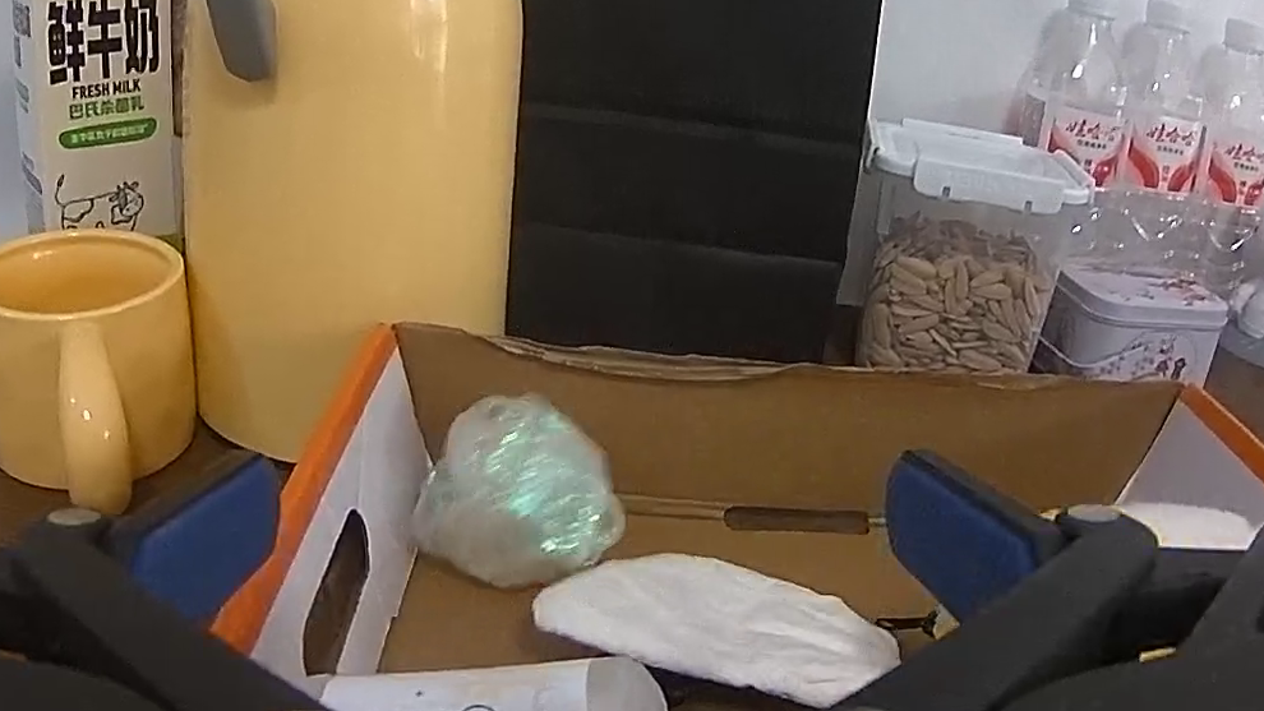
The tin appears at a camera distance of 18.2 inches.
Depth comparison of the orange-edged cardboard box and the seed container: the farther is the seed container.
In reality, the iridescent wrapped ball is 2.5 inches wide.
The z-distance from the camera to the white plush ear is 10.4 inches.
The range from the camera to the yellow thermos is 12.7 inches.
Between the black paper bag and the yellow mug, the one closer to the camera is the yellow mug.
